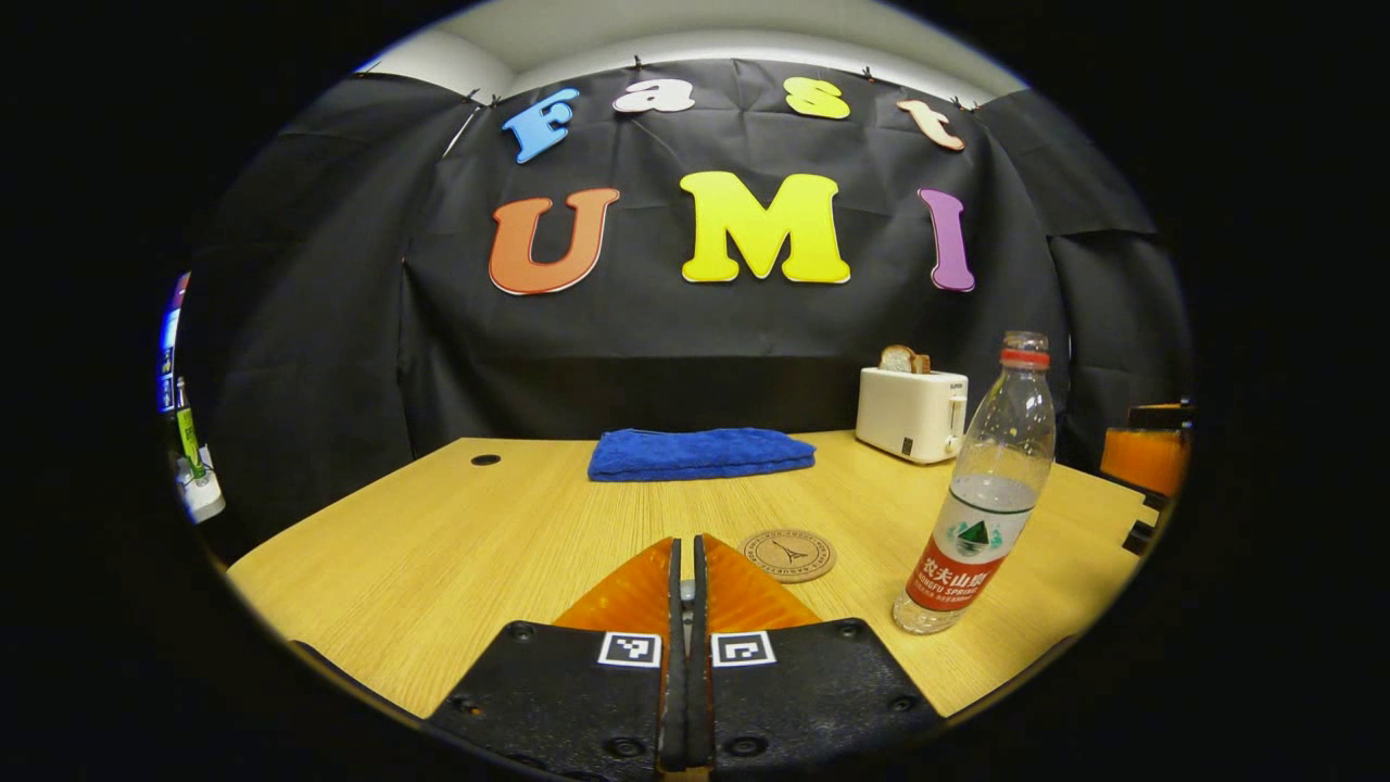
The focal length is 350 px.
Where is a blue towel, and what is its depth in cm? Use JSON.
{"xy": [639, 454], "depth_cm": 49.5}
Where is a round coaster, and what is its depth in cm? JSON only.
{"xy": [788, 552], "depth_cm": 28.5}
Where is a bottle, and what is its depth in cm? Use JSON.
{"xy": [962, 560], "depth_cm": 12.4}
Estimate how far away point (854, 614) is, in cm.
18.9
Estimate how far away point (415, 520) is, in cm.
28.1
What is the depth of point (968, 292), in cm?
58.2
